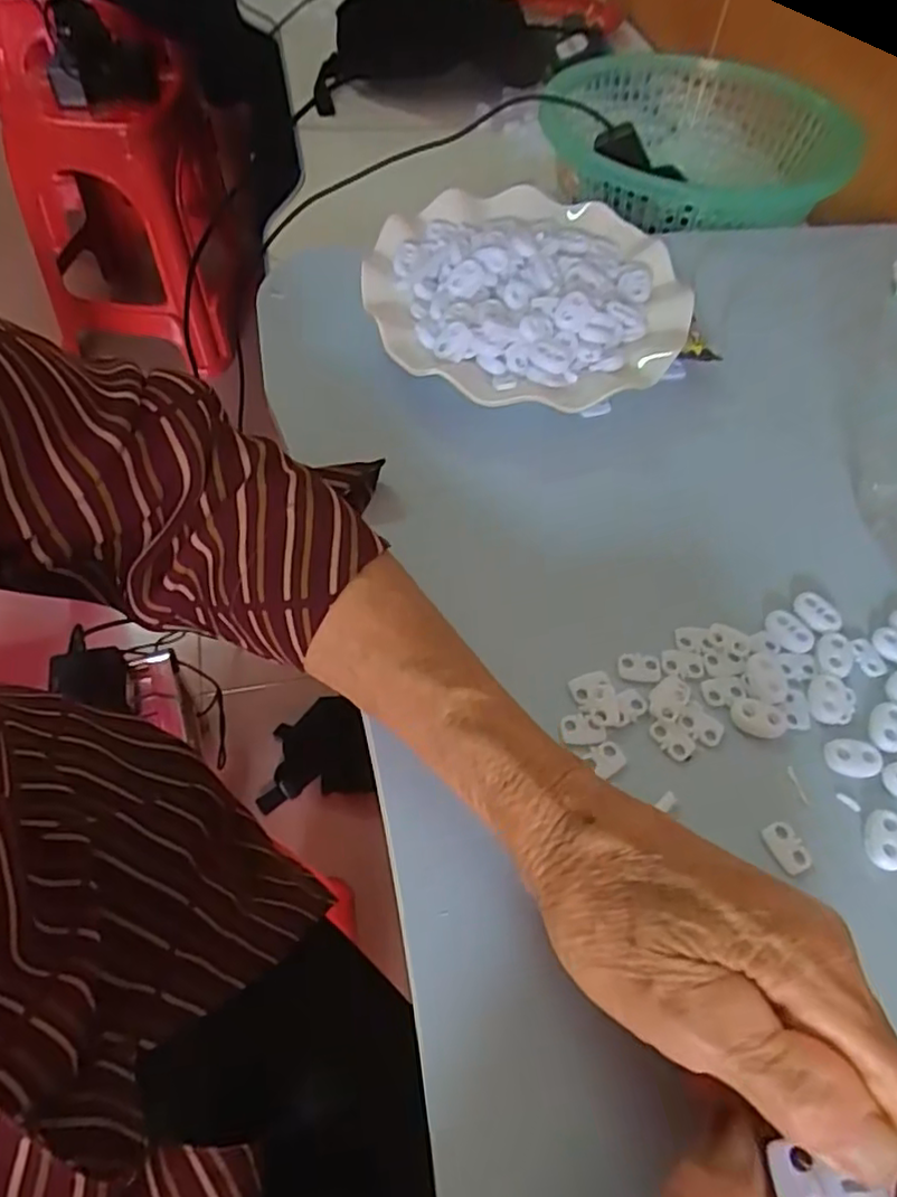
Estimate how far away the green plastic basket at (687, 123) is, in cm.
54.4
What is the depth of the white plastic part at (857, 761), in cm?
28.2
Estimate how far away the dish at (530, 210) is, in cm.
40.1
